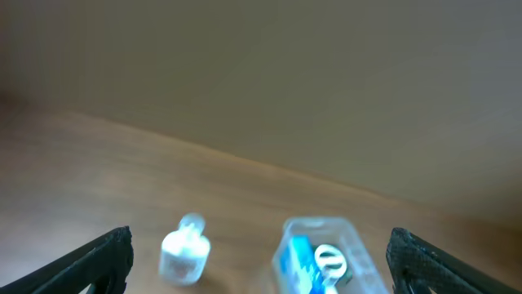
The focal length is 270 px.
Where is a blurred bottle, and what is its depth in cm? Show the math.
Location: (185, 251)
Endpoints: (162, 241), (207, 256)
Size in the image = √((207 − 162)² + (256 − 241)²) = 47 px
Real size ≈ 6.3 cm
Distance from the camera = focal length × real size / size in the image = 270 × 6.3 / 47 = 36.2 cm
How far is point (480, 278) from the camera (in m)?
0.060
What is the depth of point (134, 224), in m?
0.450
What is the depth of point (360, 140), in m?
0.616
